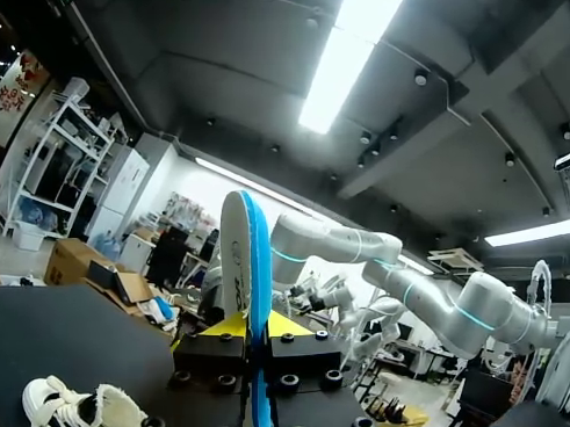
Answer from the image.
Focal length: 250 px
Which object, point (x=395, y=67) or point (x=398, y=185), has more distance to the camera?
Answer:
point (x=398, y=185)
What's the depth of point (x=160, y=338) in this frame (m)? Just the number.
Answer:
0.60
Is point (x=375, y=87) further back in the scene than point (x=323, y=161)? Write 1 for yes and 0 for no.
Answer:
0
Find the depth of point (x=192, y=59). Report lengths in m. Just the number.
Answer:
2.99
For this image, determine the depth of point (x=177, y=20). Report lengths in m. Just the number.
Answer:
2.24
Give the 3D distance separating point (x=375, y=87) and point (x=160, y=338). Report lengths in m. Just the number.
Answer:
2.95
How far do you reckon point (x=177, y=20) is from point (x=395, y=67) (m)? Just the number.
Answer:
2.73
